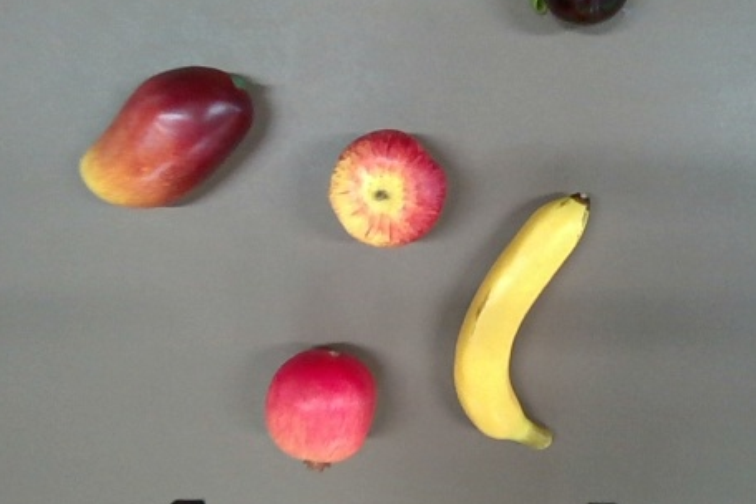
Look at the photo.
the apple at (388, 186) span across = 0.07 m
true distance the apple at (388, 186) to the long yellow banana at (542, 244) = 0.11 m
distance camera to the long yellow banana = 0.43 m
